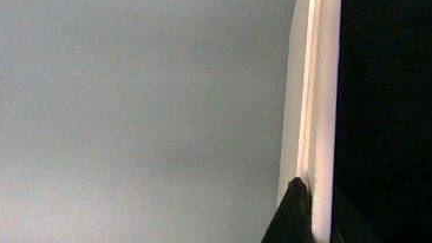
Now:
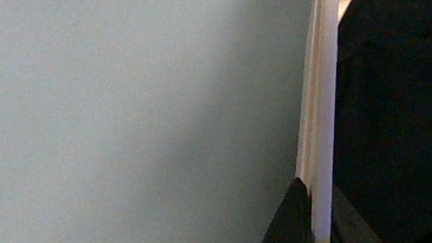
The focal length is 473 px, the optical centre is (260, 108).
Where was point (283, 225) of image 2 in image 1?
on the gripper
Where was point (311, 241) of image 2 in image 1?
on the gripper
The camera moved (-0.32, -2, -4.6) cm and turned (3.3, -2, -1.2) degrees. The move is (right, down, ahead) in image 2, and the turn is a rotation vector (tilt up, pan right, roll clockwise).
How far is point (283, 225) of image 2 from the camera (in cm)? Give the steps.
In image 1: it moves with the camera, so can't triangulate
Depth ≈ 8.0 cm
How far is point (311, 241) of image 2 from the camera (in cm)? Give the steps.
In image 1: it moves with the camera, so can't triangulate
Depth ≈ 8.0 cm
